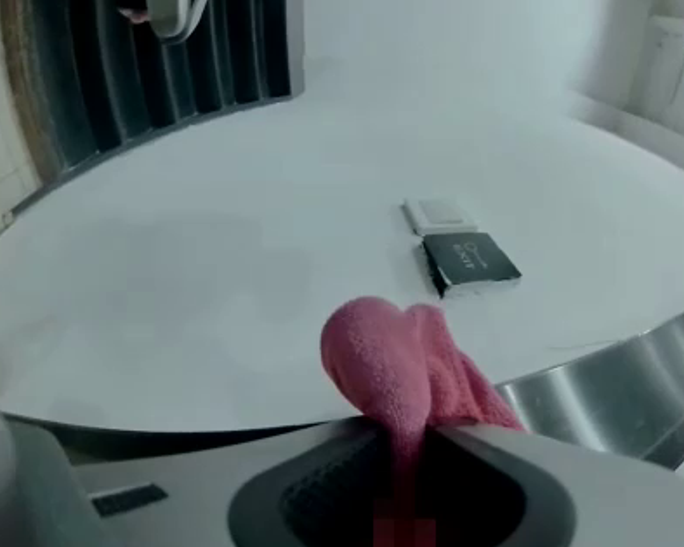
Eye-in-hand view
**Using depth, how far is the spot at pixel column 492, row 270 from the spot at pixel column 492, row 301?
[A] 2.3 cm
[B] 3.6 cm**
[B]

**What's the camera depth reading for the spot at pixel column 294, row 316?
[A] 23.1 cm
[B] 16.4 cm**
[A]

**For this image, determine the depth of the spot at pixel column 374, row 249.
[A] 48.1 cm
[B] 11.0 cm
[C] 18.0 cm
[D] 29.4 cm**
[D]

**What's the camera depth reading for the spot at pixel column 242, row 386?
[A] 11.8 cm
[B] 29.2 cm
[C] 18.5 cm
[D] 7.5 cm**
[C]

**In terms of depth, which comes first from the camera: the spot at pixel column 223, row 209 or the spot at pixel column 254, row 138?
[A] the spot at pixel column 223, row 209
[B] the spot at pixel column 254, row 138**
[A]

